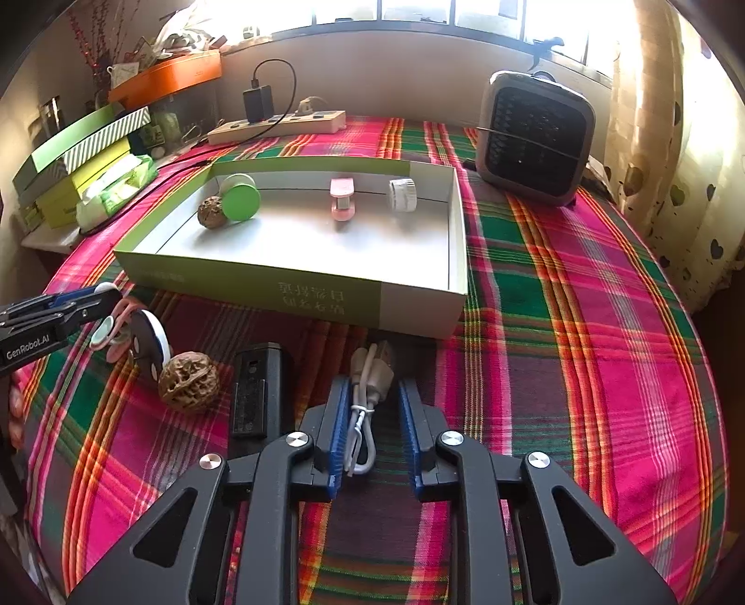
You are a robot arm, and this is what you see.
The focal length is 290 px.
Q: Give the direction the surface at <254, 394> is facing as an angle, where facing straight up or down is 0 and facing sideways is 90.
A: 9°.
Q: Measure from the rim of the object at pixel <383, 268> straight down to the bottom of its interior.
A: 0.037 m.
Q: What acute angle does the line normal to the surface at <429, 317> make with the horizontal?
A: 2°.
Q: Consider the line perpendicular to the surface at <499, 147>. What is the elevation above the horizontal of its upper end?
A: 4°.
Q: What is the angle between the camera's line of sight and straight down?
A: 41°.
